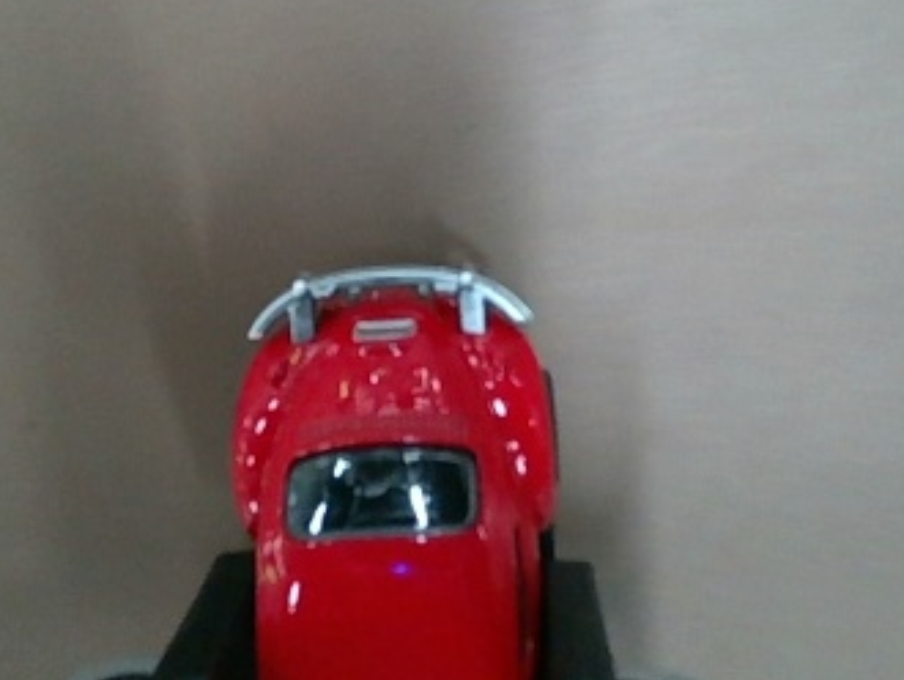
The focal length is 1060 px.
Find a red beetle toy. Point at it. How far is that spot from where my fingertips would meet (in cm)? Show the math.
Where the fingertips would meet: at (410, 623), depth ≈ 16.4 cm
Red beetle toy: at (395, 590), depth ≈ 13.3 cm
Forward = object depth - fingertip depth = 13.3 - 16.4 = -3.1 cm
Right of the fingertips ≈ 0.0 cm
Down from the fingertips ≈ -1.6 cm
Straight-line distance = √(forward² + right² + down²) = √((-3.1)² + 0.0² + (-1.6)²) = 3.5 cm
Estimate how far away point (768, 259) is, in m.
0.17
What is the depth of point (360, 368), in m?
0.15
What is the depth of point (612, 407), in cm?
17.0
